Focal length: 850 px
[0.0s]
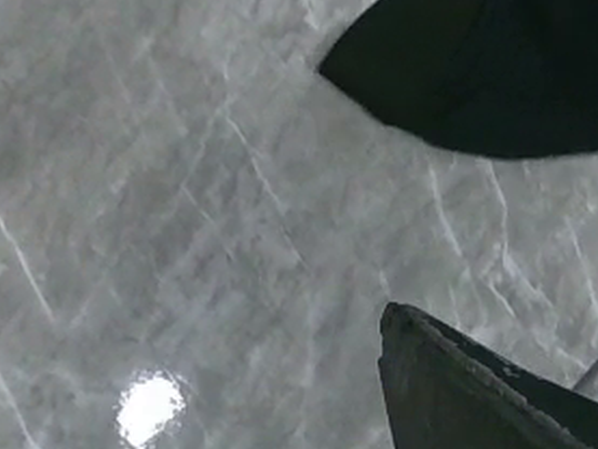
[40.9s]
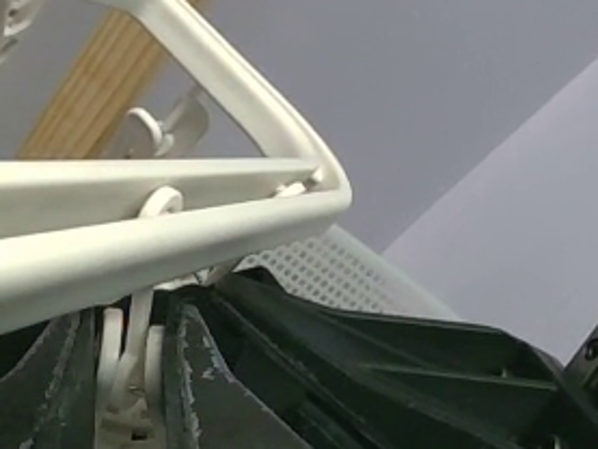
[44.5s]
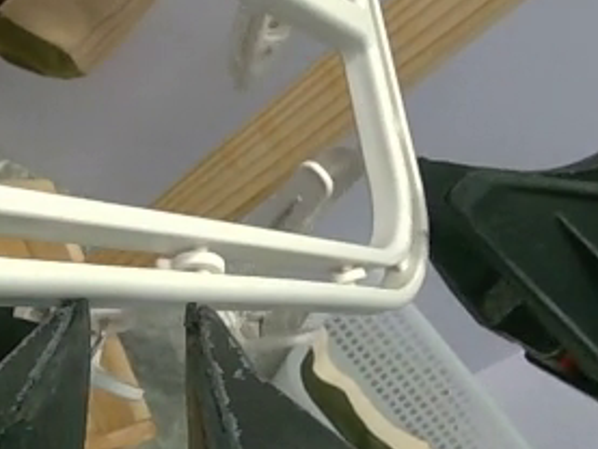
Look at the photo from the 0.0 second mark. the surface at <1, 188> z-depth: 12.7 inches
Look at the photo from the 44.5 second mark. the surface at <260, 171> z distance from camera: 21.3 inches
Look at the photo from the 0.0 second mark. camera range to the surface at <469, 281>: 15.1 inches
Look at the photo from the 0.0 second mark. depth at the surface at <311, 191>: 14.2 inches
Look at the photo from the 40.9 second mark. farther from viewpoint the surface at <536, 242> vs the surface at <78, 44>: The surface at <536, 242>
